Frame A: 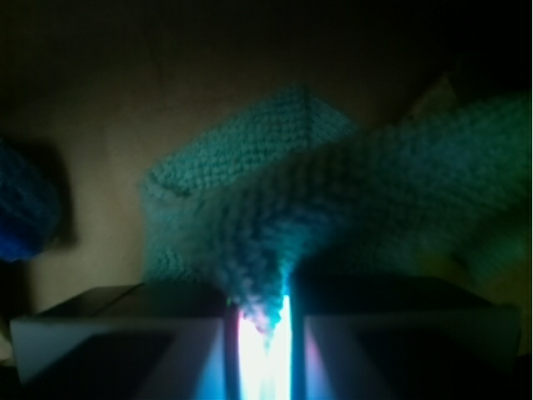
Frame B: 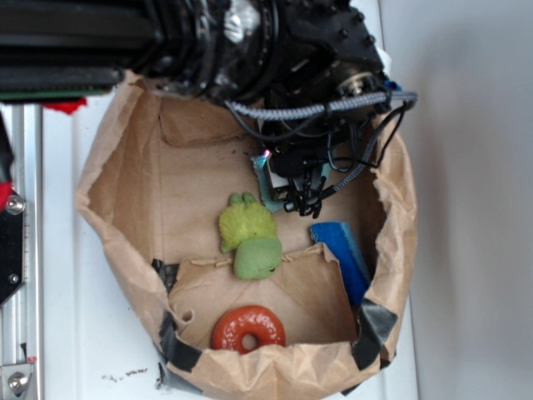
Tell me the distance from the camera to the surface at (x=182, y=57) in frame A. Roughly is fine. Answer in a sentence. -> I'd estimate 84 mm.
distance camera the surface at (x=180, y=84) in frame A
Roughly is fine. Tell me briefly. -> 85 mm or so.
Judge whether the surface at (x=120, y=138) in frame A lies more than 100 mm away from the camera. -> no
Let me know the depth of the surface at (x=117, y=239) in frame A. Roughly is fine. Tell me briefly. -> About 89 mm from the camera.
